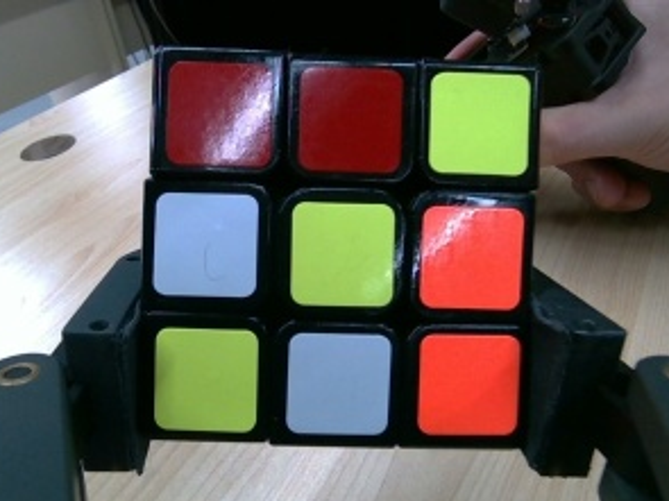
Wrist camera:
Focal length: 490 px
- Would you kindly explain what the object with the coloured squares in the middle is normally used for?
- It is a puzzle that people twist and turn so that each side shows a single colour.
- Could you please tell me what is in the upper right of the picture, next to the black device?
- A person's hand
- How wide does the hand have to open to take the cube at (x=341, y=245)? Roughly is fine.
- 62 millimetres.
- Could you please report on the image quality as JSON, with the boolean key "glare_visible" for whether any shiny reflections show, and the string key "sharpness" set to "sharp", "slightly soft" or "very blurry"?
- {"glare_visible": true, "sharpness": "slightly soft"}
